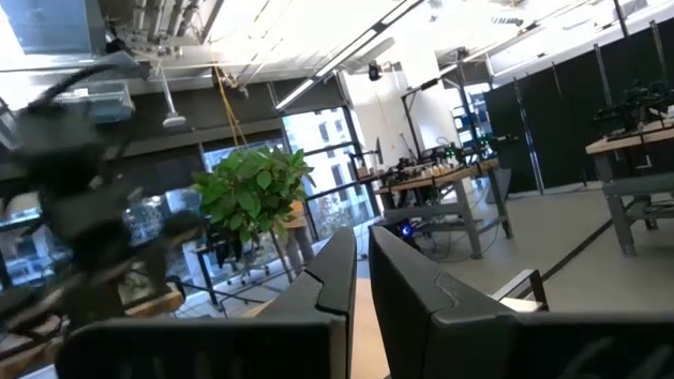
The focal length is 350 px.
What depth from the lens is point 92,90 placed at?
12.328ft

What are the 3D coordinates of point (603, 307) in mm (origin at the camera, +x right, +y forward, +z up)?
(1541, 2008, -684)

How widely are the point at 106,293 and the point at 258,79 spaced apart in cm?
508.0

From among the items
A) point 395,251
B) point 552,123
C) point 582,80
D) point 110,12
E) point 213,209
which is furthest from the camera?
point 552,123

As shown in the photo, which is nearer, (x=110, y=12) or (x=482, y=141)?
(x=110, y=12)

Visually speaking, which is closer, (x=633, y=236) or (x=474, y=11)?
(x=633, y=236)

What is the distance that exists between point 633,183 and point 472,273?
1.35 m

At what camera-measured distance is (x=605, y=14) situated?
4.36m

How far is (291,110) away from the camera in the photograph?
5197 mm

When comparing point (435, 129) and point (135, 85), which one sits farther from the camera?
point (435, 129)

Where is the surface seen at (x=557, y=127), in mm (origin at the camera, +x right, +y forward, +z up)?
(2895, 4548, 808)

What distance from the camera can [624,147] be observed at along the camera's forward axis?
2.40 meters

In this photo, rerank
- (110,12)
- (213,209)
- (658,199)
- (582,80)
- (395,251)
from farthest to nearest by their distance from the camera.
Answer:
(582,80)
(110,12)
(658,199)
(213,209)
(395,251)

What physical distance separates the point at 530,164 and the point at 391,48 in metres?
2.63

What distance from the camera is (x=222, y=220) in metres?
0.63

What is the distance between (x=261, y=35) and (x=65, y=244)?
4232 mm

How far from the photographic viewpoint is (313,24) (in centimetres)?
414.2

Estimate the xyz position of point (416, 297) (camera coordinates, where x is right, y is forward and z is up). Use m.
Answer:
(0.015, 0.064, -0.020)

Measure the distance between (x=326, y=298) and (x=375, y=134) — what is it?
5.24 m

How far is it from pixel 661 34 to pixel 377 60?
326.8cm

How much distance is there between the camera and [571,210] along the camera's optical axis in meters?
3.91

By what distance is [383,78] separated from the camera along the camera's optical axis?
5.28 meters

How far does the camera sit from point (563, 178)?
15.144ft
